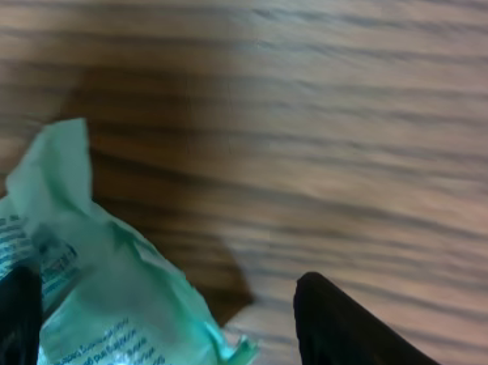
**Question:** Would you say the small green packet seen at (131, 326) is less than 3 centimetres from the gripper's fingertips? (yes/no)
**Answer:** yes

